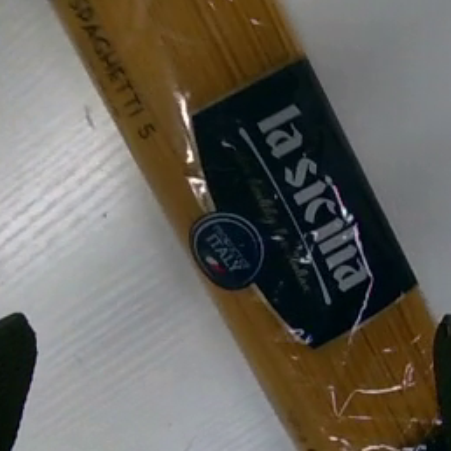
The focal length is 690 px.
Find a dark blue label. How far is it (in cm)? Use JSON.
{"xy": [285, 180], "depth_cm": 25.8}
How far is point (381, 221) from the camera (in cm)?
27.1
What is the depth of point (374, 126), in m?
0.280
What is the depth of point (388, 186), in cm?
28.5
